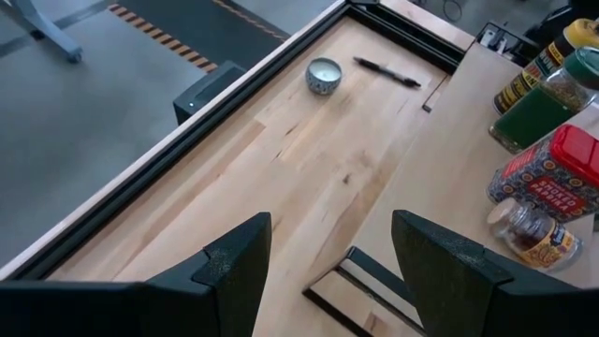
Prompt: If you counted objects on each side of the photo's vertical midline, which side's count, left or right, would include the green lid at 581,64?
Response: Right

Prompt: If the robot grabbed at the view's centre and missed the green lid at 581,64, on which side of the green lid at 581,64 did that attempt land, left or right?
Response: Left

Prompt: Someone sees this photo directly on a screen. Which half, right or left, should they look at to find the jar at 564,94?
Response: Right

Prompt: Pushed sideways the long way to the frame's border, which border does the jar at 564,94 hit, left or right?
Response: Left

